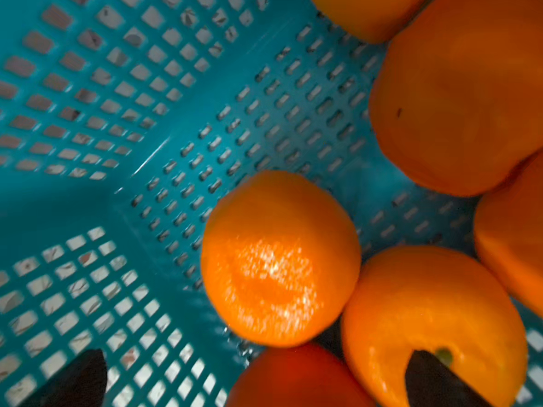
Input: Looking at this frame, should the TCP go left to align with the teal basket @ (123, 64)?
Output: yes
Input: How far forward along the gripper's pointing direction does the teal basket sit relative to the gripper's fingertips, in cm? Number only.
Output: 8
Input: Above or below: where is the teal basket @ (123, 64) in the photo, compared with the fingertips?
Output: above
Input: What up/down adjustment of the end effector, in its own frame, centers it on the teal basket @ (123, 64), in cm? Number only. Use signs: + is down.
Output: -7
